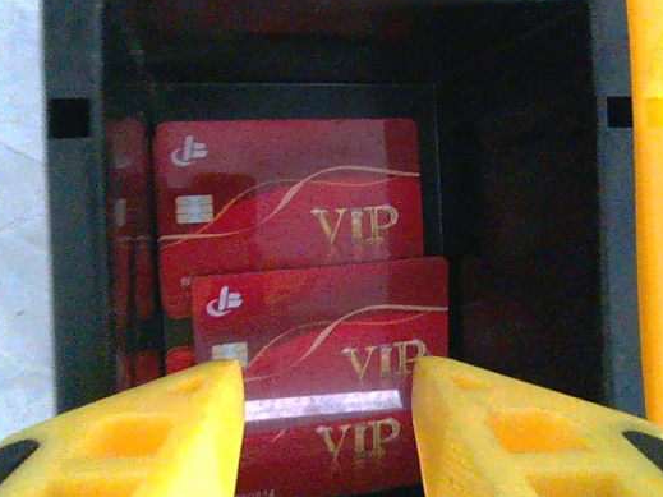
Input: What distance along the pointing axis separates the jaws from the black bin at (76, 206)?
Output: 0.8 centimetres
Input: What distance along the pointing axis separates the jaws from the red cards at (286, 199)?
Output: 7.7 centimetres
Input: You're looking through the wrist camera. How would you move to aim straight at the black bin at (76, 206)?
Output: left: 4.3 centimetres, up: 3.3 centimetres
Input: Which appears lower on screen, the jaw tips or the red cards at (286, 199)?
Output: the jaw tips
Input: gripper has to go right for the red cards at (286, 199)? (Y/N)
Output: N
